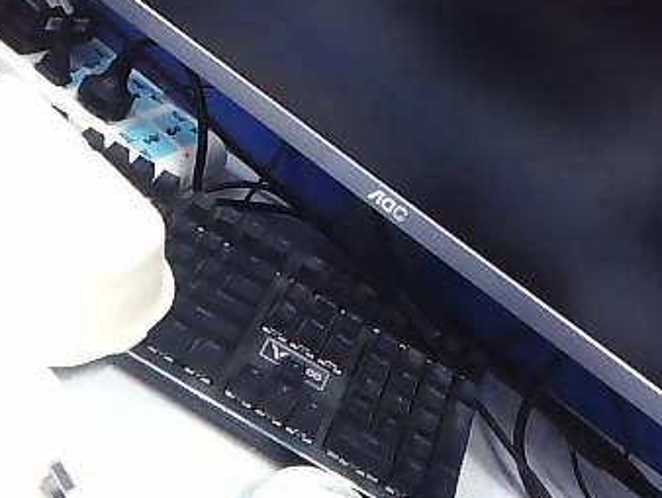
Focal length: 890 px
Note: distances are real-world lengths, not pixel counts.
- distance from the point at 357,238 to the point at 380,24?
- 0.19 m
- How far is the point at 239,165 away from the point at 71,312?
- 0.27 m
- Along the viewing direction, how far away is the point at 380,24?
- 0.46 m
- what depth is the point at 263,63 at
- 0.50 m
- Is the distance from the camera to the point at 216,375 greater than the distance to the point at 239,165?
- no
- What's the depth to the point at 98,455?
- 0.46 m
